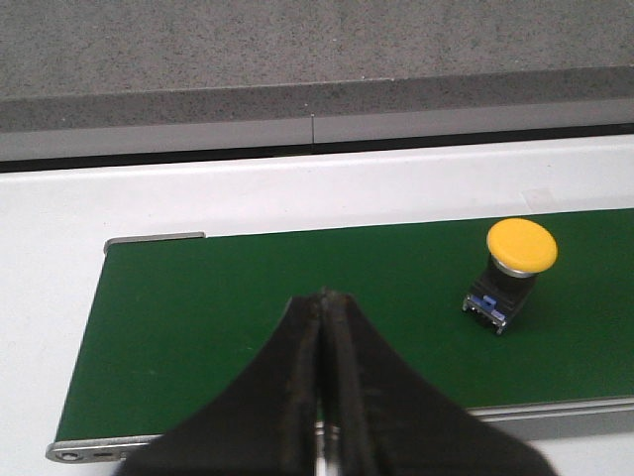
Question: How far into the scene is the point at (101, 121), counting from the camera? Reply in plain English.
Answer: I'd estimate 19.4 in.

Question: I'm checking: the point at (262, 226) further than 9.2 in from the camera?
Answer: yes

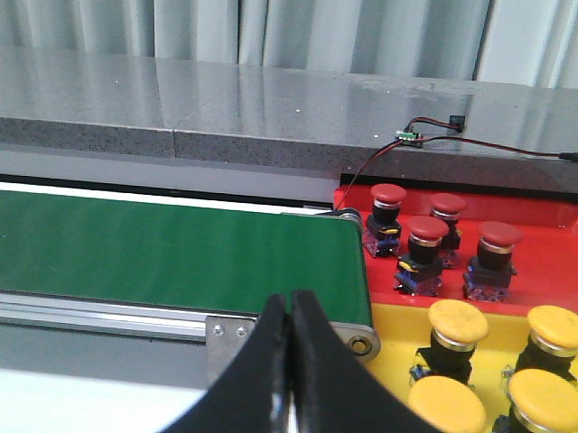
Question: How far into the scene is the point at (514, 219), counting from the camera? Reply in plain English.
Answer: I'd estimate 22.9 in.

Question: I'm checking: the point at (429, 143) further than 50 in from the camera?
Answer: no

